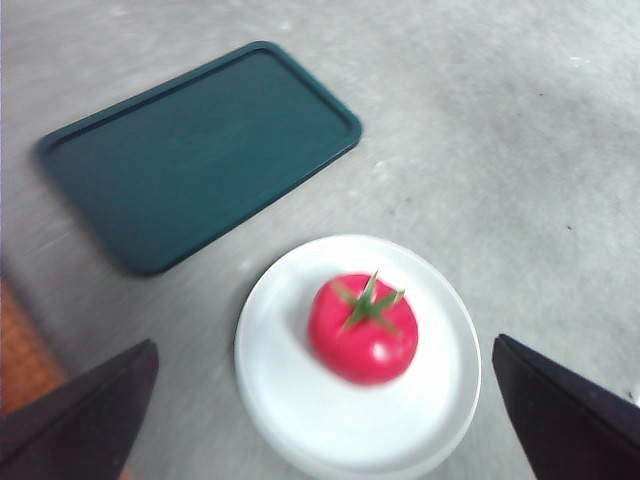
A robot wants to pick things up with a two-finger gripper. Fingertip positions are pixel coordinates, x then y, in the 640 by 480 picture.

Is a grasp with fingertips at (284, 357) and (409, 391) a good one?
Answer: No

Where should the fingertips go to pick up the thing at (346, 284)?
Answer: [[312, 290], [410, 373]]

